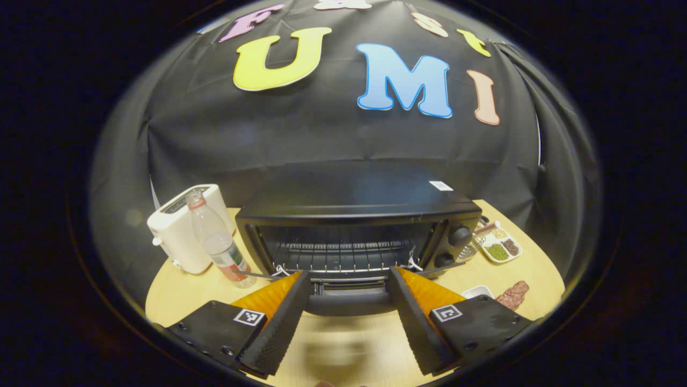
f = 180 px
Input: Estimate the distance from the camera to the electric oven at column 353, row 209.
1: 75.6 centimeters
2: 20.2 centimeters
3: 10.5 centimeters
4: 39.1 centimeters
Output: 2
Input: Please identify which of the oven door handle at column 348, row 302 and pixel column 383, row 137 is nearest the camera.
1: pixel column 383, row 137
2: the oven door handle at column 348, row 302
Output: 2
Input: Which is the closer of the two, pixel column 446, row 217 or pixel column 353, row 87?
1: pixel column 446, row 217
2: pixel column 353, row 87
Output: 1
Input: How far is pixel column 414, row 111 from me, looking through this camera?
1: 30.9 centimeters
2: 44.8 centimeters
Output: 2
